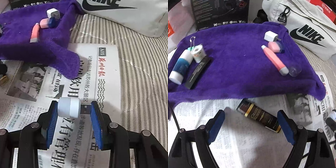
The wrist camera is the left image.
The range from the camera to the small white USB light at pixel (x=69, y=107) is 10.5 centimetres.
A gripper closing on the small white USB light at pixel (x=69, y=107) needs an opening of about 2.3 centimetres.
